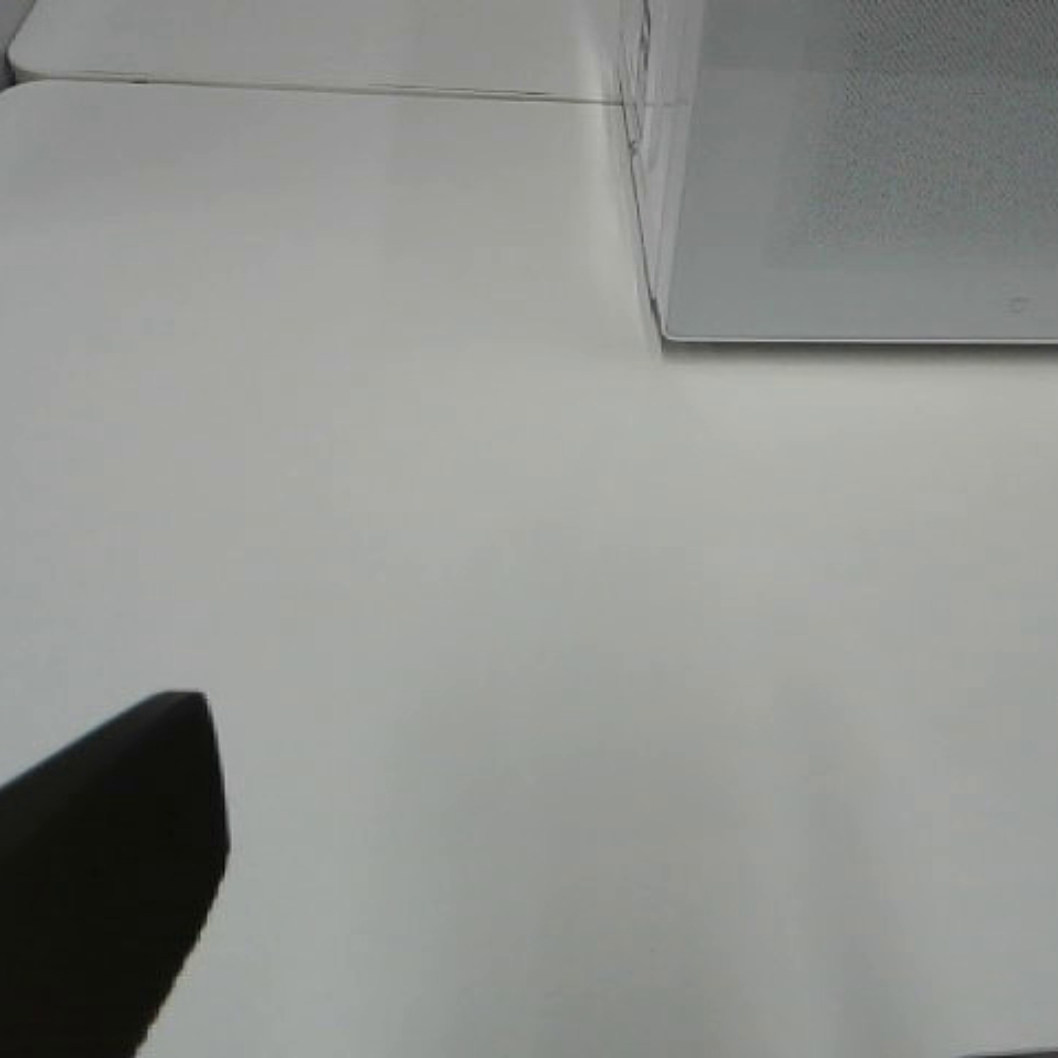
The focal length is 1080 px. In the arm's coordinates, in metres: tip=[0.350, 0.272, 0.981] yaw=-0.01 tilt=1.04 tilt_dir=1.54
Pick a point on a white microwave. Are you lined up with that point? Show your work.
White microwave: at (867, 170)
Where the gripper would land if it went straight down: below the image
Gap right in the image ≈ 0.092 m
Gap up in the image ≈ 0.321 m
Image right, in the arm's axes = (cos(yaw), sin(yaw)) = (cos(-0.01), sin(-0.01)) = (1.000, -0.010)
Image up, in the arm's axes = (-sin(yaw), cos(yaw)) = (0.010, 1.000)
Move = gap right * image right + gap up * image up = 0.092 * (1.000, -0.010) + 0.321 * (0.010, 1.000) = (0.095, 0.320) m
Goal = tip + move = (0.350, 0.272) + (0.095, 0.320) = (0.445, 0.592) m
Distance to move = sqrt(0.095^2 + 0.320^2) = 0.334 m
Lined up (within 0.02 m)? 0.334 >= 0.02, so no
